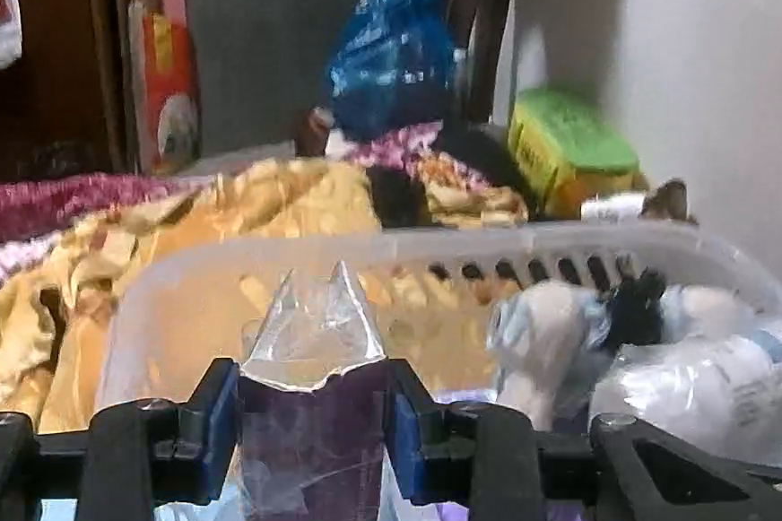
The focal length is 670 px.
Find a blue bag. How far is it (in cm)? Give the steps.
Pixel: (390, 70)
Endpoints: (327, 69), (453, 44)
Size in the image = √((453 - 327)² + (69 - 44)²) = 128 px
True size ≈ 29.8 cm
Depth = focal length · true size / size in the image = 670 · 29.8 / 128 = 156.0 cm
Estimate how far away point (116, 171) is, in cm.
232.8
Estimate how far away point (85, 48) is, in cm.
210.2
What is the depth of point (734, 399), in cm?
14.2
